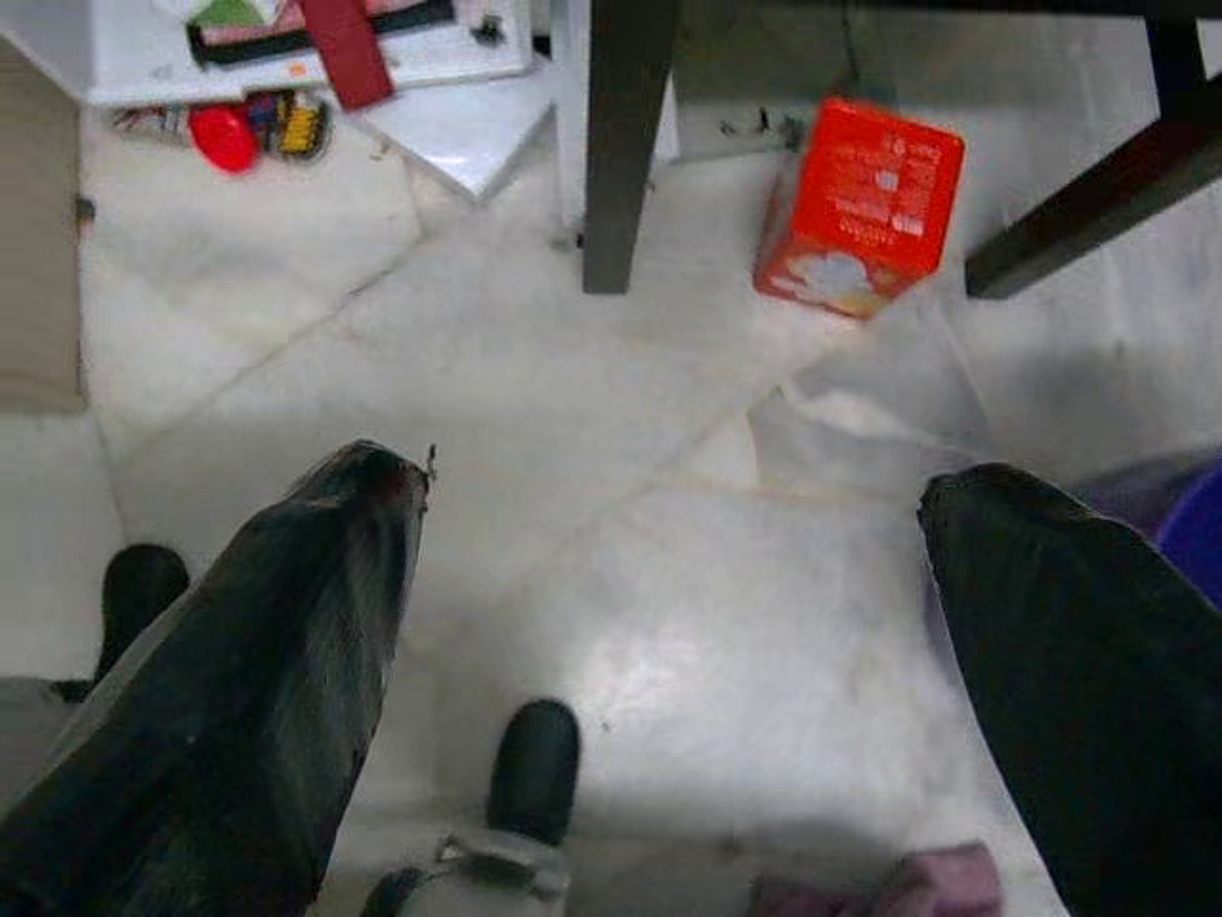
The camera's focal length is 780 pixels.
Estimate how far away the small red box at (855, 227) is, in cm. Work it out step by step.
Real size ≈ 16.0 cm
Edges: (834, 309), (886, 114)
Size in pixels = √((886 - 834)² + (309 - 114)²) = 202 px
Distance = focal length · real size / size in pixels = 780 · 16.0 / 202 = 61.8 cm
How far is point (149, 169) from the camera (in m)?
0.64
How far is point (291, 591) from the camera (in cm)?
6.6
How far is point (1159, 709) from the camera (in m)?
0.06
